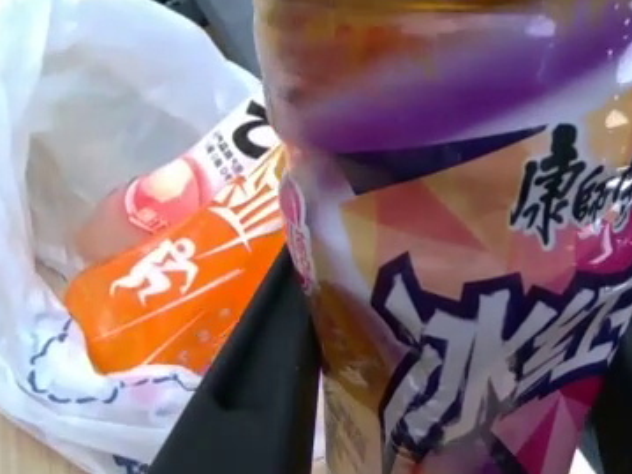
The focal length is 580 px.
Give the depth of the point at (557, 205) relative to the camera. Looks like 6.5 cm.
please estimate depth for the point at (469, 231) Estimated at 6.7 cm.
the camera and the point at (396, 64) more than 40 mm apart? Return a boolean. true
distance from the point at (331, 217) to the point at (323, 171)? 0.6 cm
